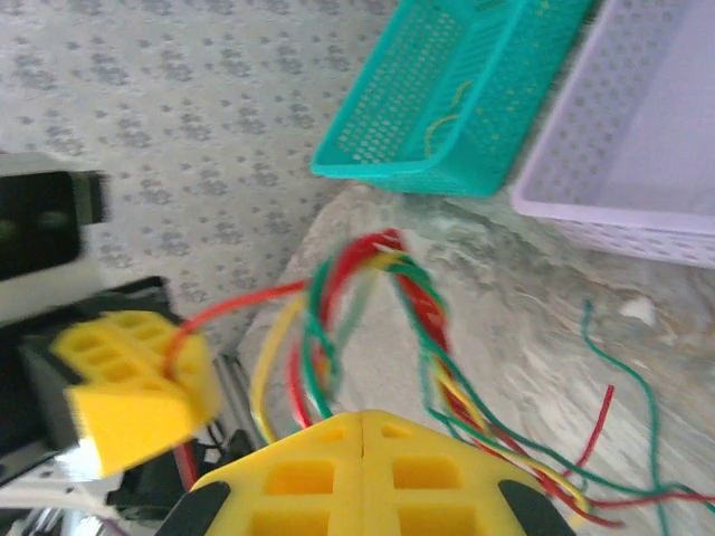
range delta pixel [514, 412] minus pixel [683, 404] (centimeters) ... 7.4
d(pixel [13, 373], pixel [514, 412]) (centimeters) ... 30.1
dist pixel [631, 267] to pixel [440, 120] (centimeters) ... 33.9
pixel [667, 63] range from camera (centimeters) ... 35.5
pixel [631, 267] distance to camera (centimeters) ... 30.6
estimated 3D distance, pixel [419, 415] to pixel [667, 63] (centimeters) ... 36.1
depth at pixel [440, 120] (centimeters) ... 57.1
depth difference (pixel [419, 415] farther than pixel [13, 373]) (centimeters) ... 22.0
